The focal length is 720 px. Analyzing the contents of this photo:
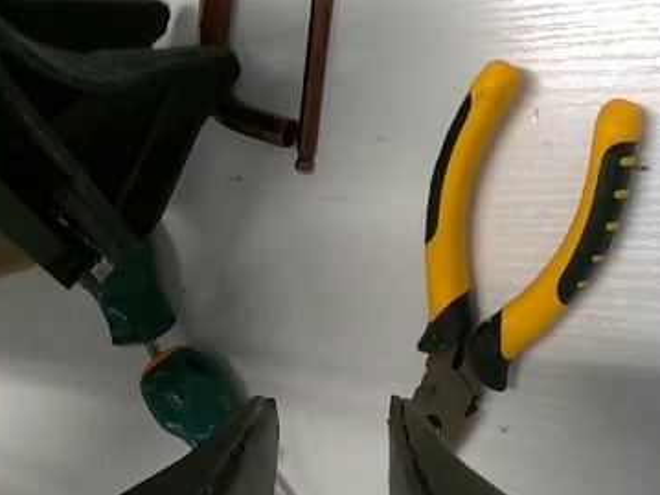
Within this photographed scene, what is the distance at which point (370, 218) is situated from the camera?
261mm

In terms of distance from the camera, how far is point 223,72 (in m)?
0.268

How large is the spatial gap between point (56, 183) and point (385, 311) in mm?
119

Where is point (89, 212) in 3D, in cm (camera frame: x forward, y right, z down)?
(21.8, -7.1, -1.0)

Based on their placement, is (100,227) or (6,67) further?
(100,227)

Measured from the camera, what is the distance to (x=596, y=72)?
209 millimetres

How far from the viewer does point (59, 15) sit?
0.248 metres

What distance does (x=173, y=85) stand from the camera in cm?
24.7

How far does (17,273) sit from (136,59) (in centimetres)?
19.9

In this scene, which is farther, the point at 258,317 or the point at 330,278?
the point at 258,317

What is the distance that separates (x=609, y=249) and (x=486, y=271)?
0.134 feet

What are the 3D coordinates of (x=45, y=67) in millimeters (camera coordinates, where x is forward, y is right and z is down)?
(184, -69, -43)

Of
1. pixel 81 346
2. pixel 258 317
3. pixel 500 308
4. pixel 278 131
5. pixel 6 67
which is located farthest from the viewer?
pixel 81 346

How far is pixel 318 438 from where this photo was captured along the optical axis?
293mm

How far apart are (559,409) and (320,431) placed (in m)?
0.103

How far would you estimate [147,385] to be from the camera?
0.984 feet

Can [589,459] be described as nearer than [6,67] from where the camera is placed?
No

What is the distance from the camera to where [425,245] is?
0.775 ft

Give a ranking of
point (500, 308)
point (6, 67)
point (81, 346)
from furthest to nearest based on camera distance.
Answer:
point (81, 346), point (500, 308), point (6, 67)

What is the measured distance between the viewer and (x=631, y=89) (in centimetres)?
20.5

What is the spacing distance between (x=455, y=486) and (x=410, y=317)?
0.167 m

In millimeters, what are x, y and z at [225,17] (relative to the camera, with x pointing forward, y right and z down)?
(278, -38, -84)

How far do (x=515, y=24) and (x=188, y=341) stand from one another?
192 millimetres
